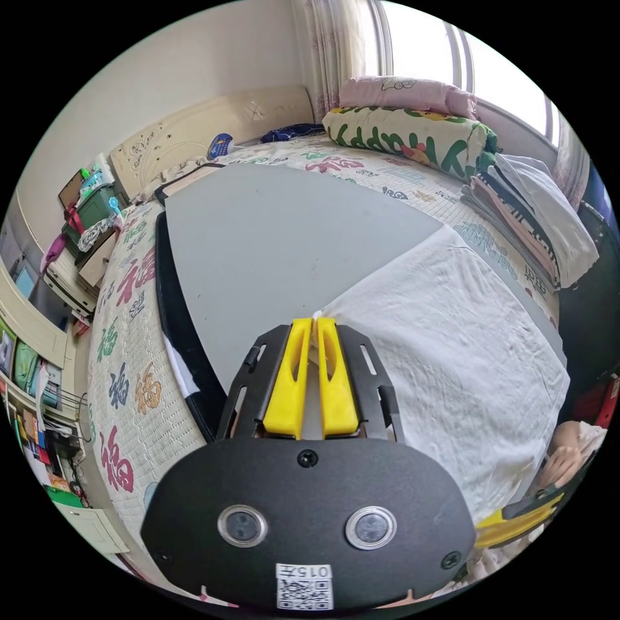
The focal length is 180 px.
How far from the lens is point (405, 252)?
372 mm

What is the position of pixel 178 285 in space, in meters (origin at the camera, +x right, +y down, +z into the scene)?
(-0.368, -0.086, 0.411)

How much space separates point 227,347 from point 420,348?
334mm

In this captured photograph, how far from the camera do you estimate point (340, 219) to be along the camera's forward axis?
1.558 feet

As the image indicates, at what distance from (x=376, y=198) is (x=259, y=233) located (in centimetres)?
42.4

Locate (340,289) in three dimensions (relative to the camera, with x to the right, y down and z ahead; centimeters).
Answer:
(5.2, -5.2, 34.6)

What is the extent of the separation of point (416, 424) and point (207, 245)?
2.190 feet

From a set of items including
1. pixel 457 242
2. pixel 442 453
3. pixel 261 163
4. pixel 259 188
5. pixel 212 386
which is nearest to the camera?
pixel 442 453

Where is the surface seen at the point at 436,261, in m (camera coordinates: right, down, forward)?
(0.281, -0.125, 0.349)

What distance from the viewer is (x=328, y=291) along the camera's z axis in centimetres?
34.7

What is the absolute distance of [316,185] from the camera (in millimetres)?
631

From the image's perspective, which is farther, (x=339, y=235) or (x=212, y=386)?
(x=339, y=235)

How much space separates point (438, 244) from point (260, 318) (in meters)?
0.460

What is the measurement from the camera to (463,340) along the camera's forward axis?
0.260 meters

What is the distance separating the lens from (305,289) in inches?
14.06

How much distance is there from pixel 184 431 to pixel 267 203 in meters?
0.711

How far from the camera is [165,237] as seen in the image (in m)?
0.591

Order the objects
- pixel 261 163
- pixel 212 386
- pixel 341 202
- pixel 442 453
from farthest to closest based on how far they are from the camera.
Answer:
pixel 261 163, pixel 341 202, pixel 212 386, pixel 442 453

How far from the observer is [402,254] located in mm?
386

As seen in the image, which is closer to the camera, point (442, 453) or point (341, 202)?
point (442, 453)

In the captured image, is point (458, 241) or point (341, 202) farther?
point (341, 202)

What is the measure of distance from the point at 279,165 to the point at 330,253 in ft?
3.325

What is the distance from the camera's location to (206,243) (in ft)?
1.617
